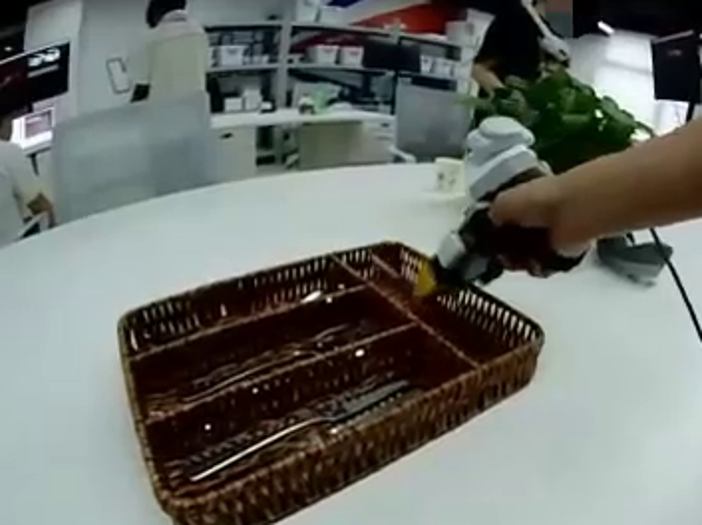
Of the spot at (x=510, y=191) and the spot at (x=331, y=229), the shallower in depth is the spot at (x=510, y=191).
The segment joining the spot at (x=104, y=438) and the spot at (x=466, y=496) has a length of 30.3 cm.
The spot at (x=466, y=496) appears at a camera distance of 25.4 cm.
